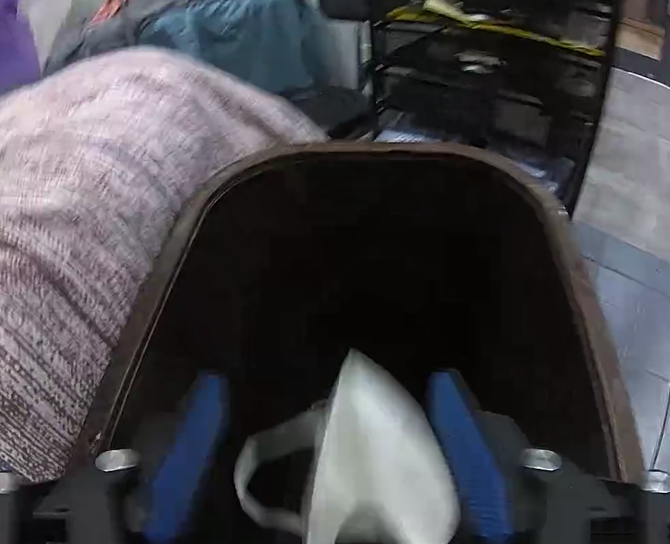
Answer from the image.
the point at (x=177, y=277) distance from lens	19.7 cm
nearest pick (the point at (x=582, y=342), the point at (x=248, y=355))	the point at (x=582, y=342)
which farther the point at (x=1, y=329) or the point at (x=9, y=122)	the point at (x=9, y=122)
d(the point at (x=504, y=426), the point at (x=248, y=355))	22.9 cm
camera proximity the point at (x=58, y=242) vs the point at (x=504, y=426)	the point at (x=504, y=426)
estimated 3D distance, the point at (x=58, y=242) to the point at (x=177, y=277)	6.2 cm
